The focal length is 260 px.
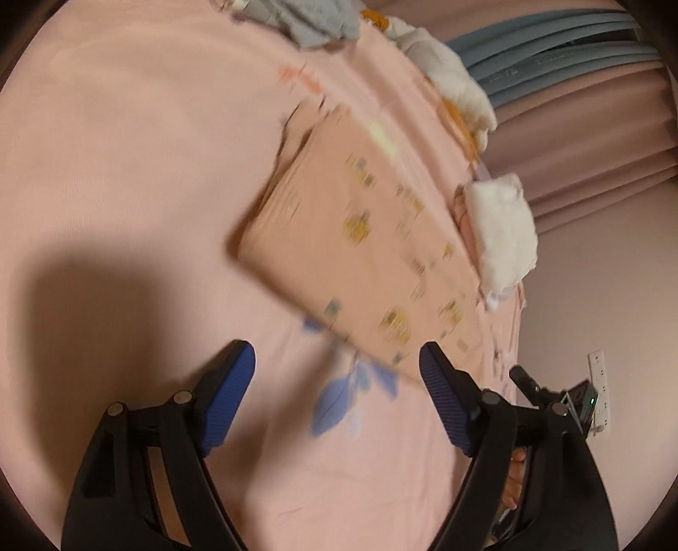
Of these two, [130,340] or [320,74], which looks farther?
[320,74]

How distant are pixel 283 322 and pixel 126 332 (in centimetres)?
8.1

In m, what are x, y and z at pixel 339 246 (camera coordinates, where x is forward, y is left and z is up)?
(0.173, 0.000, 0.022)

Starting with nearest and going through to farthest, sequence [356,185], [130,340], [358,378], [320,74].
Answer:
[130,340] → [358,378] → [356,185] → [320,74]

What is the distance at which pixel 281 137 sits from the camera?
0.579 ft

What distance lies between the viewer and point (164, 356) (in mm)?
84

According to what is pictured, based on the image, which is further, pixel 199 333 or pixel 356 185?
pixel 356 185

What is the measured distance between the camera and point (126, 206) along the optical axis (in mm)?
83

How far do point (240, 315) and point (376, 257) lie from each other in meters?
0.12

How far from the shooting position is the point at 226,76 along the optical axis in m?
0.14

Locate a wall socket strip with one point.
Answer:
(601, 388)

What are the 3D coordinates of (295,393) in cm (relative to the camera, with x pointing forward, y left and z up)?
(12.6, 2.3, -6.0)

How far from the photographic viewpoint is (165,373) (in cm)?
8.2

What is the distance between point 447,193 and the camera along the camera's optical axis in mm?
494

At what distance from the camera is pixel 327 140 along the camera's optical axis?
0.655ft

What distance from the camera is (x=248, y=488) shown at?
87 millimetres

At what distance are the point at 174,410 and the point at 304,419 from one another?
0.08 meters

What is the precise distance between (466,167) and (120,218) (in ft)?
2.05
